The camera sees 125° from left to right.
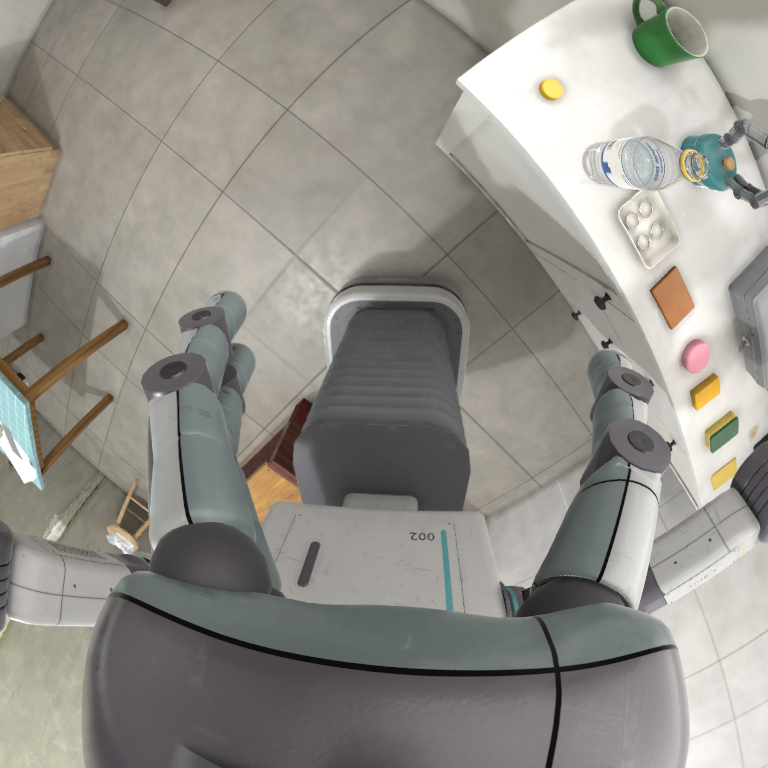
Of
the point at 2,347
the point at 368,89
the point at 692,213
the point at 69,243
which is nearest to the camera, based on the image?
the point at 692,213

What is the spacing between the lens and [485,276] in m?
1.24

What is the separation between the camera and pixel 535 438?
1.62 meters

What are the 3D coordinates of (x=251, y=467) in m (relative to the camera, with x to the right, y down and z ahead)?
(-0.582, 0.367, 1.447)

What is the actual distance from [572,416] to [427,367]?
3.779ft

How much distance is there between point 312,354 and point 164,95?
132.5 cm

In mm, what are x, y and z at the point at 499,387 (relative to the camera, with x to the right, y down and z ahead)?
(503, 15, 1482)

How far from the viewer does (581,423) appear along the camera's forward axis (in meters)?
1.55

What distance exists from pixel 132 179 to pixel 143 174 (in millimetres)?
70

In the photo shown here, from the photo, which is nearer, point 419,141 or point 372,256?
point 419,141

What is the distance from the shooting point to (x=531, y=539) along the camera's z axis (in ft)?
5.30

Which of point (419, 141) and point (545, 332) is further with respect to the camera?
point (545, 332)

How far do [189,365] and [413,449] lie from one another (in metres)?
0.52

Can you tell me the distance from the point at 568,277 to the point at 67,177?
221.2 cm

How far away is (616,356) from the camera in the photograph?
110 mm

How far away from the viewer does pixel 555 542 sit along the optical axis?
60 millimetres

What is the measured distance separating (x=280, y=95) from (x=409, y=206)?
64.3 cm

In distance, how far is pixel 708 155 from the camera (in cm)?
26.7

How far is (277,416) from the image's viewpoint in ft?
5.45

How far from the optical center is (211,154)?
1037mm

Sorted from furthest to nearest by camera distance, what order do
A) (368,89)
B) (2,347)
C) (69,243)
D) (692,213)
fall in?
(2,347) > (69,243) > (368,89) > (692,213)

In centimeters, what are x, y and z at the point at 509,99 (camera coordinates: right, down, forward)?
(16.3, -37.0, 33.3)

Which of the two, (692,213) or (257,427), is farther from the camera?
(257,427)
